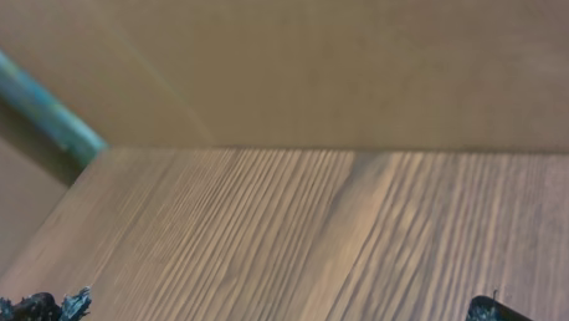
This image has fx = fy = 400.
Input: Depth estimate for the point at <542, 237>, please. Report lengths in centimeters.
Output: approx. 20.7 centimeters
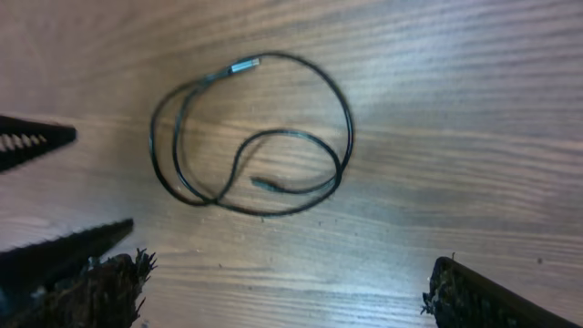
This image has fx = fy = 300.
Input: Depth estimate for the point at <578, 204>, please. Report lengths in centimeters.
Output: approx. 23.1 centimeters
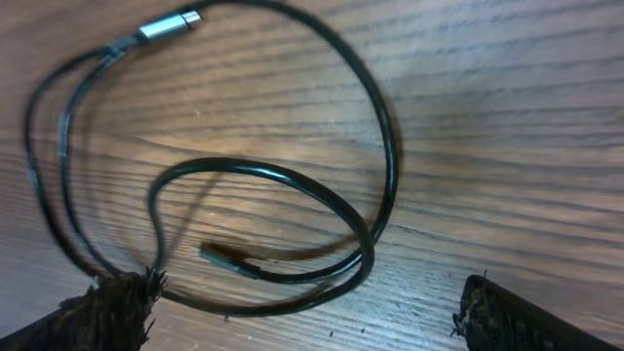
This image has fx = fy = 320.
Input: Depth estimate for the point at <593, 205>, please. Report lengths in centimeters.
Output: approx. 11.9 centimeters
